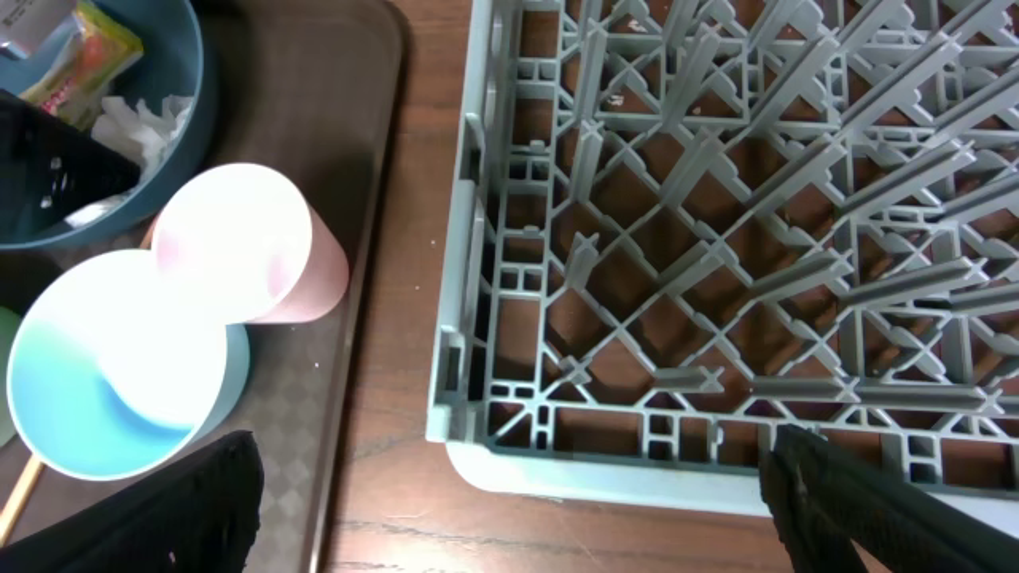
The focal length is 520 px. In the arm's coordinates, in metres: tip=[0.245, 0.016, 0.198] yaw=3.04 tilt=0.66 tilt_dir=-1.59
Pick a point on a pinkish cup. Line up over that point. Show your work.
Pinkish cup: at (249, 252)
Spot straight below the gripper: (527, 429)
Error right in the picture: about -0.148 m
Error up in the picture: about 0.091 m
Picture right, in the arm's axes = (cos(yaw), sin(yaw)) = (cos(3.04), sin(3.04)) = (-0.995, 0.101)
Picture up, in the arm's axes = (-sin(yaw), cos(yaw)) = (-0.101, -0.995)
Move = error right * picture right + error up * picture up = -0.148 * (-0.995, 0.101) + 0.091 * (-0.101, -0.995) = (0.138, -0.105) m
New position = tip + move = (0.245, 0.016) + (0.138, -0.105) = (0.383, -0.089) m
Distance to move = sqrt(0.138^2 + (-0.105)^2) = 0.173 m
Lined up before the move (within 0.02 m)? 0.173 >= 0.02, so no
